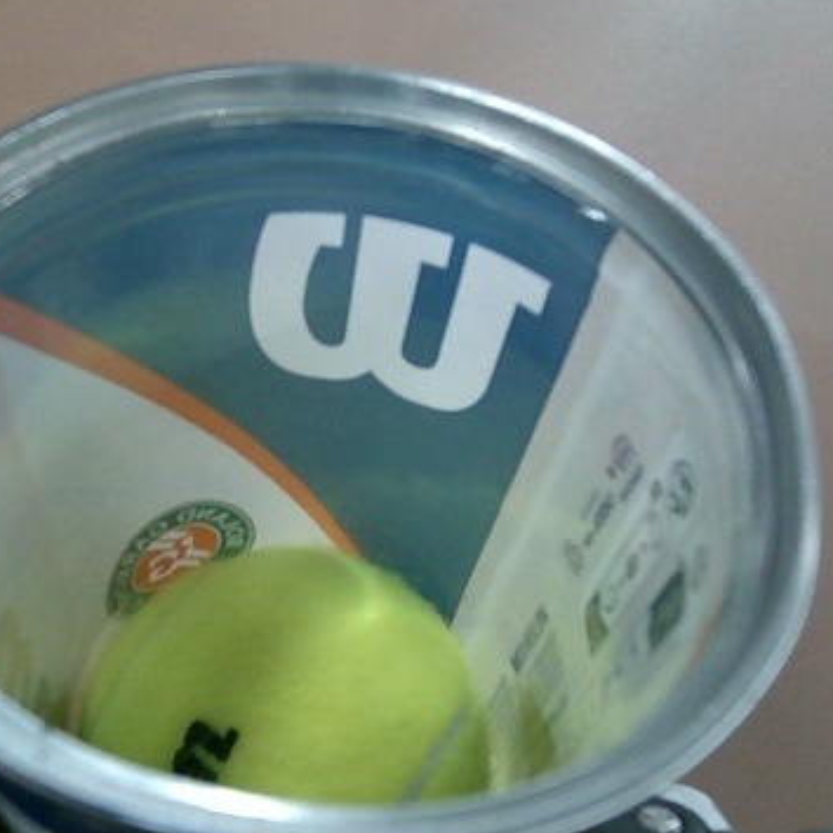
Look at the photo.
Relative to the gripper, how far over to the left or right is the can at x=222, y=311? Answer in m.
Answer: 0.012 meters to the left, approximately.
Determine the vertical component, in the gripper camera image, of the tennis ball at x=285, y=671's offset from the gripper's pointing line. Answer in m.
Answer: Move 0.013 meters up.
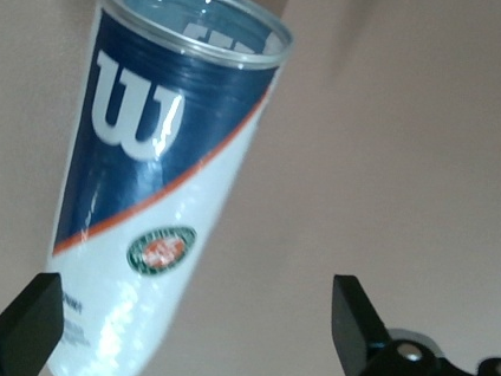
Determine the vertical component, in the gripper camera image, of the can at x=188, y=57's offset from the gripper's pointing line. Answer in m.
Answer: Move 0.086 meters up.
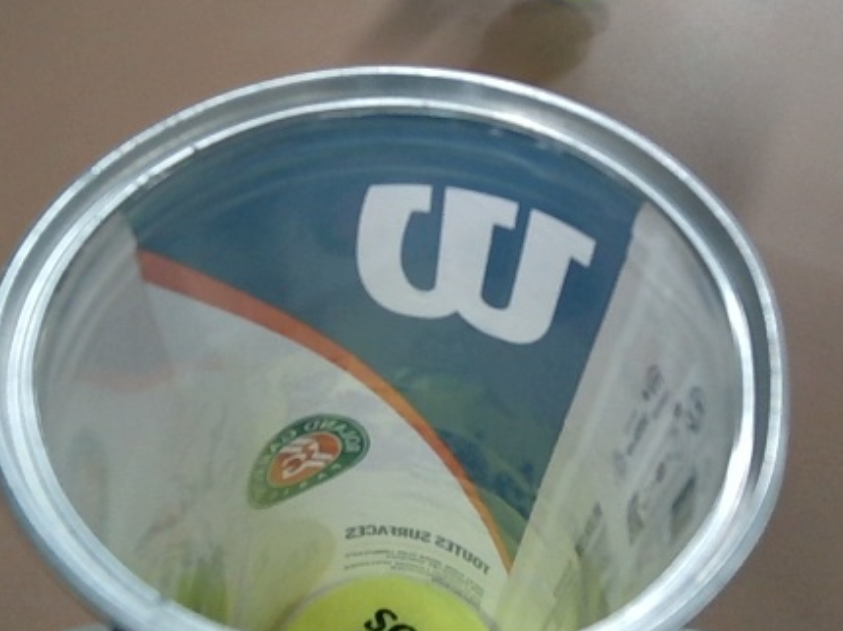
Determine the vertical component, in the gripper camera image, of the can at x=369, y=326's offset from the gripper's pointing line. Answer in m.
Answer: Move 0.060 meters up.
